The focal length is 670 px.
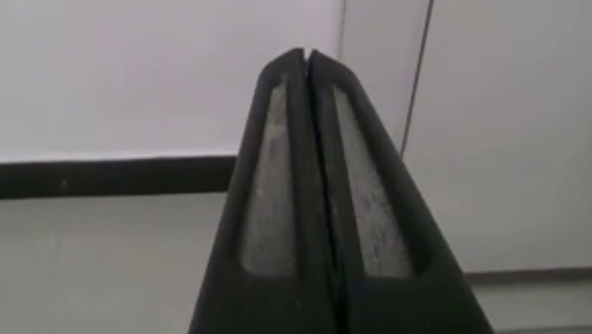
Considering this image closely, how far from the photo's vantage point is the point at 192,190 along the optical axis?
861 mm

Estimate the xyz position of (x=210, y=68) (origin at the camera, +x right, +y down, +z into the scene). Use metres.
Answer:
(-0.099, -0.113, 0.751)

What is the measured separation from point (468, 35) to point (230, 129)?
38.8 cm

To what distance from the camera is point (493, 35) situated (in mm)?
480

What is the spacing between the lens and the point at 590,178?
0.612m

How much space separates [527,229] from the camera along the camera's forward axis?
25.77 inches

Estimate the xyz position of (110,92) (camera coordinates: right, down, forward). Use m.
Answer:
(-0.216, -0.086, 0.756)

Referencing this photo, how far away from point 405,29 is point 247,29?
28.5cm

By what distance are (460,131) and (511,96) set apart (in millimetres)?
48

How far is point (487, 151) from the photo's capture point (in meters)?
0.568

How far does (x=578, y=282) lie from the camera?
2.687ft

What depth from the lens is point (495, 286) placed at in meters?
0.793

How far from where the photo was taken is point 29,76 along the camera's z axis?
0.728 m

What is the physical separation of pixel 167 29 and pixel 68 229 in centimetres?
28.9

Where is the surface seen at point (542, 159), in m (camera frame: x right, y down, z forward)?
(0.208, -0.007, 0.584)

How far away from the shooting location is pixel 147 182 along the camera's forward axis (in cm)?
84.0

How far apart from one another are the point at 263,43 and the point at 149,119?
6.69 inches

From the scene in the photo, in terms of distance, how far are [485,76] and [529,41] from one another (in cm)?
4.0
